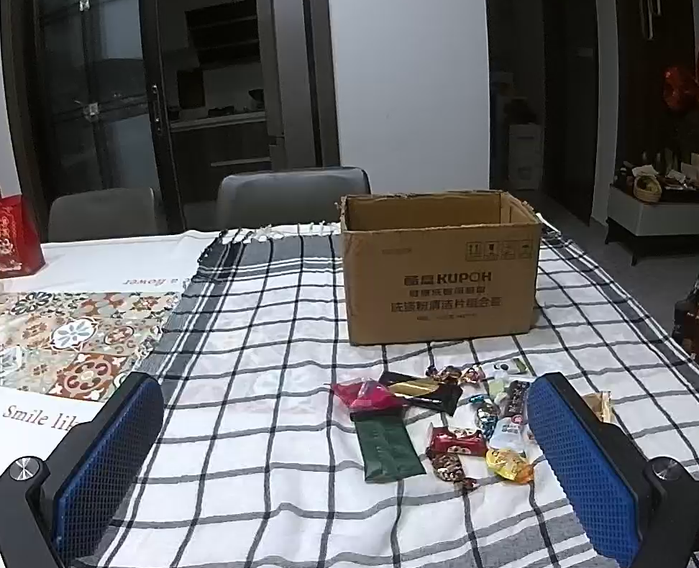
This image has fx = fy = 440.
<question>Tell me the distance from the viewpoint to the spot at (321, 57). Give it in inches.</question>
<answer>about 58.1 inches</answer>
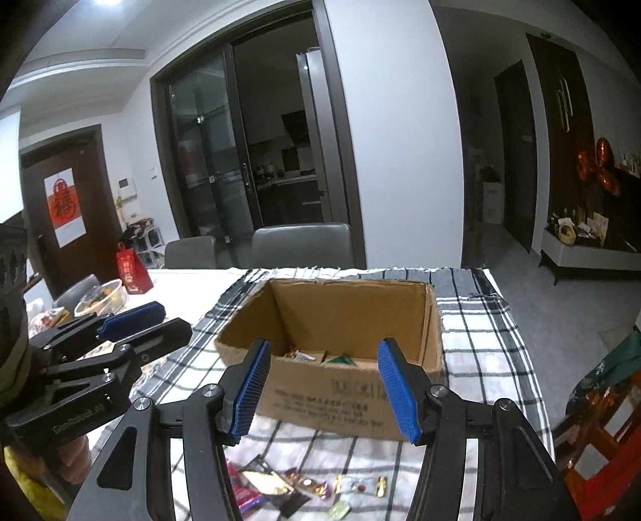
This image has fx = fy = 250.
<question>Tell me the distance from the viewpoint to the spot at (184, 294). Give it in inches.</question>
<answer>about 28.3 inches</answer>
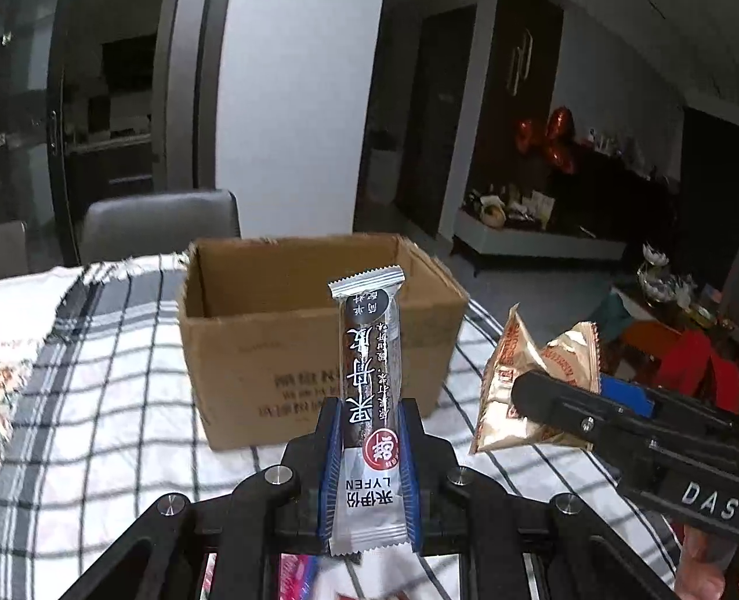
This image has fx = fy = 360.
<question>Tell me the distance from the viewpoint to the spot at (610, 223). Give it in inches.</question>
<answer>about 113.8 inches</answer>
